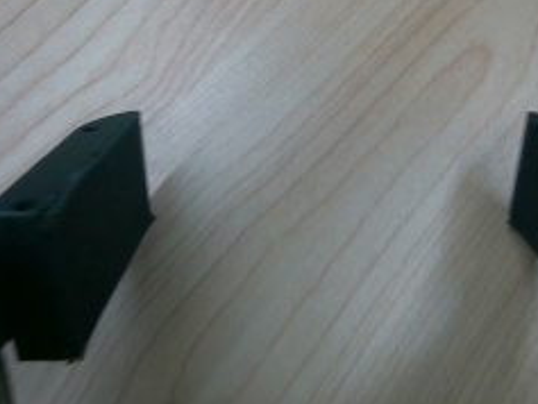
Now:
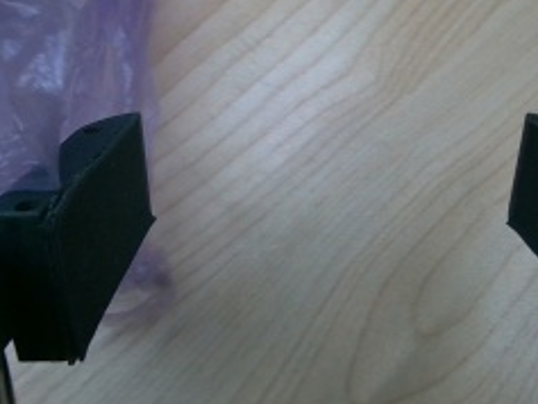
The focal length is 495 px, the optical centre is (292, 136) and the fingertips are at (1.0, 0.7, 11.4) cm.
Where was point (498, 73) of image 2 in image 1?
[301, 59]
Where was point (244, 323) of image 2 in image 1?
out of view
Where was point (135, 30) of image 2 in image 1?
out of view
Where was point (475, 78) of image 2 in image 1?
[273, 66]
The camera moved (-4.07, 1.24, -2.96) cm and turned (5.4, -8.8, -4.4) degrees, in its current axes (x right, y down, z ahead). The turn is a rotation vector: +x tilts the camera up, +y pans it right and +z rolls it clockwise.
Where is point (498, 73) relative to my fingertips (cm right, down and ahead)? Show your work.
Match in image 1: (301, 59)
Lens distortion: small
With the camera's turn undone = (301, 59) rotated by (-5.4, 8.8, 4.4) degrees = (382, 109)
Disparity in x = 382 - 498 = -116 px
Pixels from centre = 382 - 292 = 90 px
Depth = (focal length * move right - pixels from centre * move ahead) / disparity = (495 * (-4.07) - 90 * (-2.96)) / (-116) = (-2014.65 - (-266.4)) / (-116) = -1748.25 / (-116) = 15.1 cm
Right of the camera = (x - centre x) * depth / focal length = (498 - 292) * 15.1 / 495 = 6.3 cm
Down from the camera = (y - centre y) * depth / focal length = (73 - 136) * 15.1 / 495 = -1.9 cm
Offset = (right, down, depth) - fingertips = (6.3, -1.9, 15.1) - (1.0, 0.7, 11.4) = (5.3, -2.6, 3.7) cm
Between the fingers? no
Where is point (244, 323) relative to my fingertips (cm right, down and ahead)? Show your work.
Match in image 1: out of view, so can't triangulate
Depth by eye: about 12.0 cm
Right of the camera = (x - centre x) * depth / focal length = (244 - 292) * 12.0 / 495 = -1.2 cm
Down from the camera = (y - centre y) * depth / focal length = (323 - 136) * 12.0 / 495 = 4.5 cm
Offset = (right, down, depth) - fingertips = (-1.2, 4.5, 12.0) - (1.0, 0.7, 11.4) = (-2.2, 3.8, 0.6) cm
Between the fingers? no
